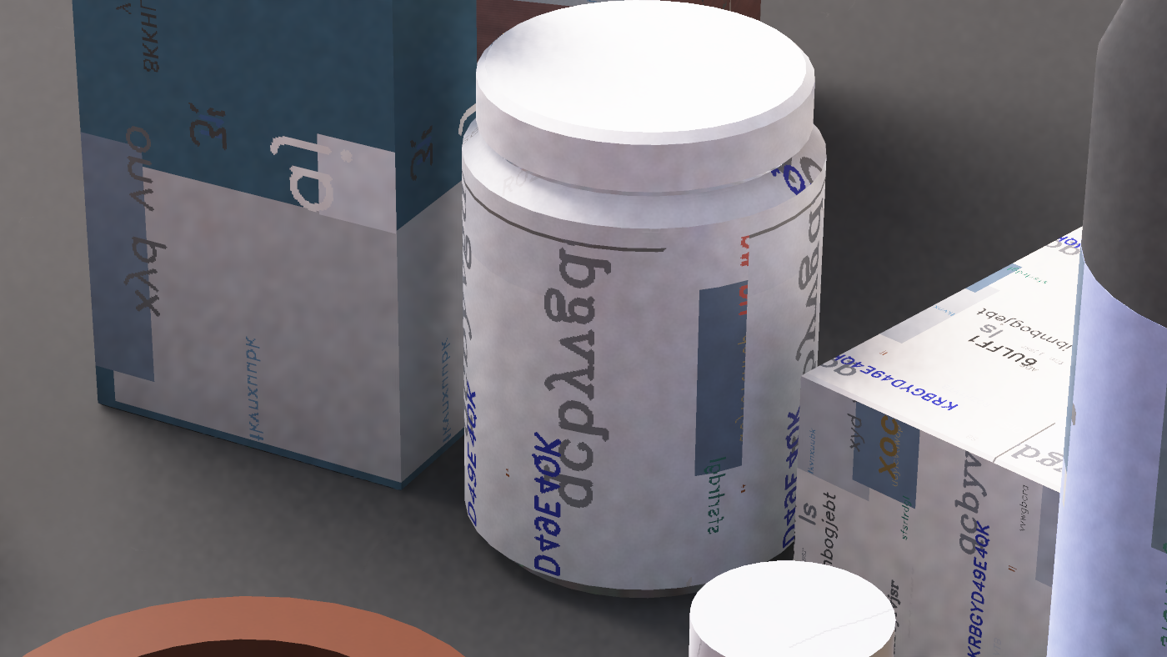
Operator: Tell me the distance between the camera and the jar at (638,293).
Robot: About 77.1 centimetres
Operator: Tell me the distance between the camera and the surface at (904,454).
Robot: About 76.2 centimetres
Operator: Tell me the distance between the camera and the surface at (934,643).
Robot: About 77.6 centimetres
